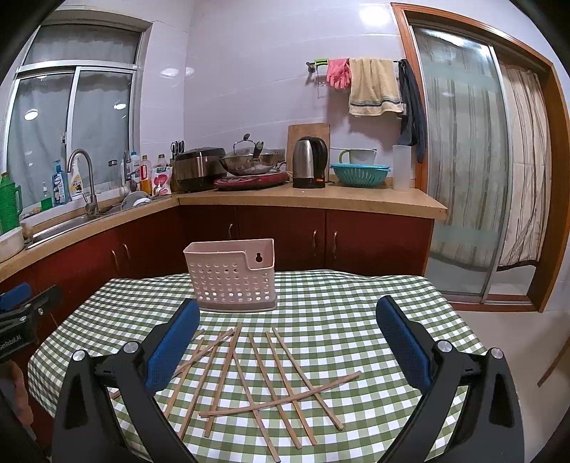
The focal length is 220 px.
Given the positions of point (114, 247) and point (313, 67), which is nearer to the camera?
point (114, 247)

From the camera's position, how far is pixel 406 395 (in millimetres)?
225

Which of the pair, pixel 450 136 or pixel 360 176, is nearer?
pixel 360 176

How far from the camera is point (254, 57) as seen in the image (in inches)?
43.66

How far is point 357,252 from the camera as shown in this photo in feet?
2.381

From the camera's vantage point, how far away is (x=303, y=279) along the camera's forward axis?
0.588 meters

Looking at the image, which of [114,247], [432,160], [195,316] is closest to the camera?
[195,316]

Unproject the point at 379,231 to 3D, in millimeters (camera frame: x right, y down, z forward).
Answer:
(304, -28, 671)

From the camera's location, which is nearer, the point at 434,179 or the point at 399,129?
the point at 399,129

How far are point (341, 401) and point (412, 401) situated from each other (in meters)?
0.108

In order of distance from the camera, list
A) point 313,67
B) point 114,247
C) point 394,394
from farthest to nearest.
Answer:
point 313,67, point 114,247, point 394,394

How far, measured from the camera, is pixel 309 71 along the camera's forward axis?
103.5 cm

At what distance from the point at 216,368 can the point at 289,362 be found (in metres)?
0.121

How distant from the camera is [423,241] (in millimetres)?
623

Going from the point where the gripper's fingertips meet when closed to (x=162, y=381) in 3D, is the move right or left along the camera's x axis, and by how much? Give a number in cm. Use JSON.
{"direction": "left", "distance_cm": 5.2}

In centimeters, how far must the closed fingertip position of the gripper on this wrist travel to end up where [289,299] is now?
38.2

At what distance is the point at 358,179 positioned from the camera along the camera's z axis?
92.1 cm

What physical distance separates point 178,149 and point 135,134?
1.512 feet

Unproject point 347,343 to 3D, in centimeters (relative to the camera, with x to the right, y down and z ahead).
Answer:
(10.9, 18.7, 35.2)

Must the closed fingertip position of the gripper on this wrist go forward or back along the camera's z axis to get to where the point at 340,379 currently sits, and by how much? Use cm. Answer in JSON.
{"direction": "forward", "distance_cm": 14.3}

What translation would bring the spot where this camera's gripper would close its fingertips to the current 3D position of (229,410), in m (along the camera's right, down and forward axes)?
(-0.081, 0.200, 0.098)

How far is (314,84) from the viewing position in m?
1.059

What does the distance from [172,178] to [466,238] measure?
6.734 feet

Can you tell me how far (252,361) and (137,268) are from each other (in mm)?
743

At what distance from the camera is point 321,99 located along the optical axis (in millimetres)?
1082

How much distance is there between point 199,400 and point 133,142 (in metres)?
1.685

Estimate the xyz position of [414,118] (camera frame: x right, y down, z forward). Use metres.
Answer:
(0.644, -0.615, 0.836)
